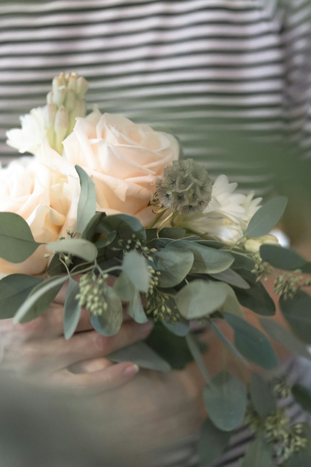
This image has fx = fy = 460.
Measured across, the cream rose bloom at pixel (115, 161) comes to 8 centimeters.
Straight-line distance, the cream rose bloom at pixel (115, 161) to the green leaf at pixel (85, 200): 3 centimeters.
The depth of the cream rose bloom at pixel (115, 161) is 28 centimeters.
